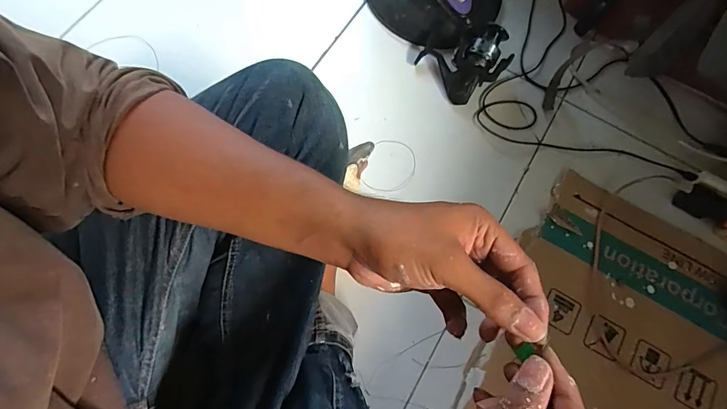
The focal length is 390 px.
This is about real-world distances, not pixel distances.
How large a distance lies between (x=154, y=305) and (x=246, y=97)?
0.216 m

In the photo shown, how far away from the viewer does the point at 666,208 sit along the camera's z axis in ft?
2.038

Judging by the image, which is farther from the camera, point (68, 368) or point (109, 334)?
point (109, 334)

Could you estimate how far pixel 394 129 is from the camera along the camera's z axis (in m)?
0.661

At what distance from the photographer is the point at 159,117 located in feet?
1.017

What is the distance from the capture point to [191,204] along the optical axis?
0.308m

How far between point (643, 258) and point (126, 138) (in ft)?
2.288

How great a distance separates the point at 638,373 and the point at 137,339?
0.641 meters

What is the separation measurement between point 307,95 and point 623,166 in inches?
21.63

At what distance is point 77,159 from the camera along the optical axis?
0.298m

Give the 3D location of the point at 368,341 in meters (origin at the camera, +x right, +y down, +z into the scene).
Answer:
(0.007, 0.194, 0.551)

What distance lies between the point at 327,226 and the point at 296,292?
15.0 cm

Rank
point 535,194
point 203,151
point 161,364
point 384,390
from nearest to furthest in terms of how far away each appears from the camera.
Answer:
point 203,151
point 161,364
point 384,390
point 535,194

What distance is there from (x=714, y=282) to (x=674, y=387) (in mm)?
174

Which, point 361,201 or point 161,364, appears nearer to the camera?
point 361,201

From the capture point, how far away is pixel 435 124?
2.187 feet

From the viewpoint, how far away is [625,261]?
0.596 meters

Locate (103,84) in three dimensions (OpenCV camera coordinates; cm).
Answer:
(-20.4, -9.4, 30.6)

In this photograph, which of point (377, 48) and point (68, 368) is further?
point (377, 48)

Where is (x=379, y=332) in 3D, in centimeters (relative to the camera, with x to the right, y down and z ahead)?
(2.3, 18.4, 55.8)

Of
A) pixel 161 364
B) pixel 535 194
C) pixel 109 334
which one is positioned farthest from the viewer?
pixel 535 194

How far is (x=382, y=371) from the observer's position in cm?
53.5

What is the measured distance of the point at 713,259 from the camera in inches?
23.79
